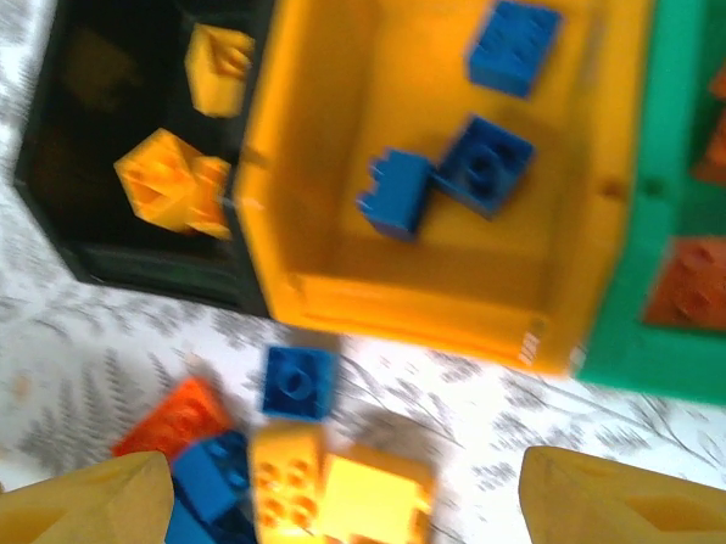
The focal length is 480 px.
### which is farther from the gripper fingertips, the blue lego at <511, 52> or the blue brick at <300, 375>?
blue lego

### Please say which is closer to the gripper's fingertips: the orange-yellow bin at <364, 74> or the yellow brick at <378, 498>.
yellow brick

